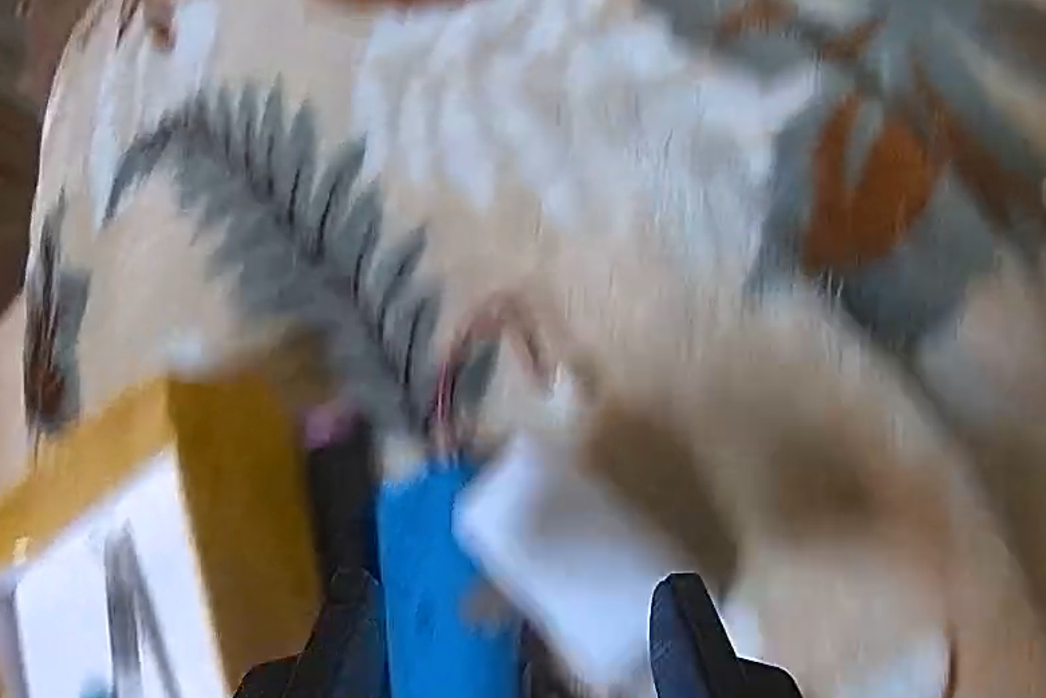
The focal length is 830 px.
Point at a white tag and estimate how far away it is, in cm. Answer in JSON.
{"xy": [540, 527], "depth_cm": 15.2}
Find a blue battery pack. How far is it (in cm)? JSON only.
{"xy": [452, 635], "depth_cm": 17.9}
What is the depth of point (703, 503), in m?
0.164
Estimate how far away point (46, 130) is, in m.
0.434
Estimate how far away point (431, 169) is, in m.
0.220
